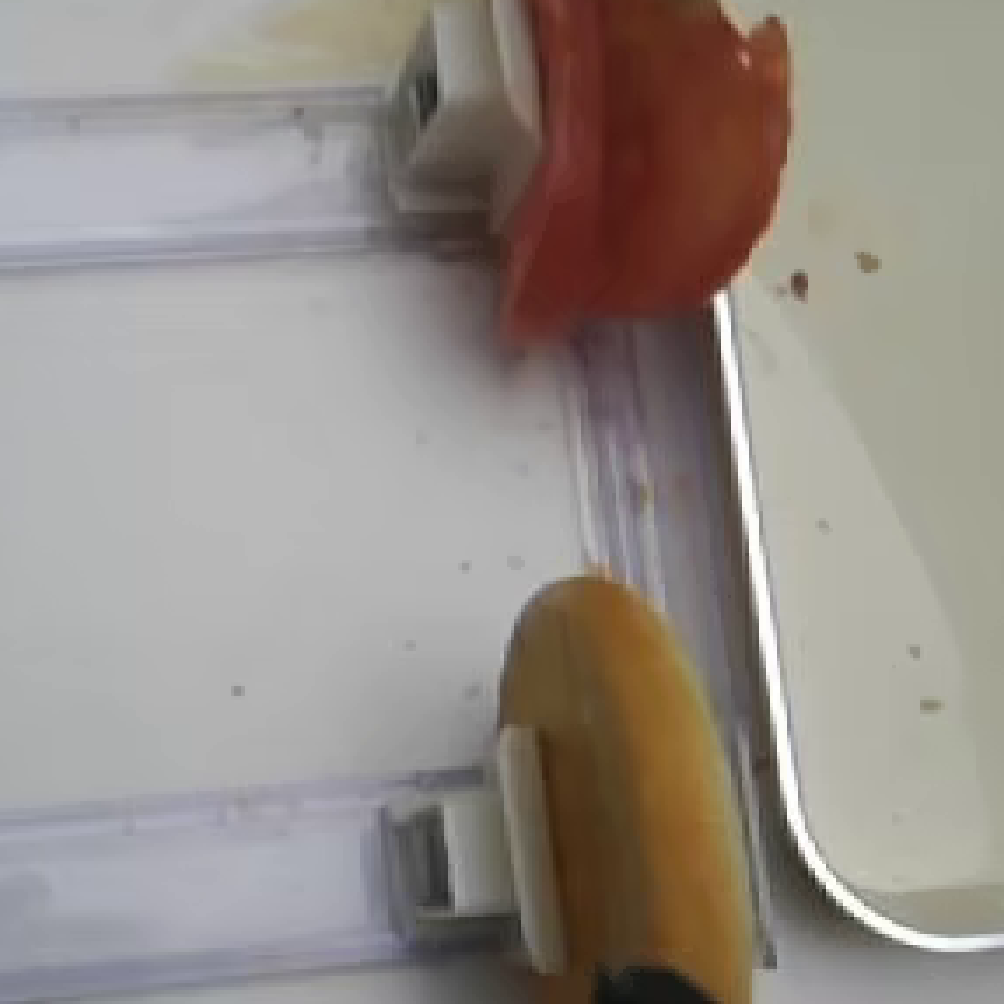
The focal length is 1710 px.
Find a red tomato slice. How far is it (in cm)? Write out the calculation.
Pixel: (648, 204)
Edges: (547, 141), (788, 141)
Apparent span = 788 - 547 = 241 px
Real span ≈ 3.8 cm
Depth = focal length × real span / apparent span = 1710 × 3.8 / 241 = 27.0 cm
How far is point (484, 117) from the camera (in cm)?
30.4
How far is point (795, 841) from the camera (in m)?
0.308
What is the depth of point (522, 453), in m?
0.337
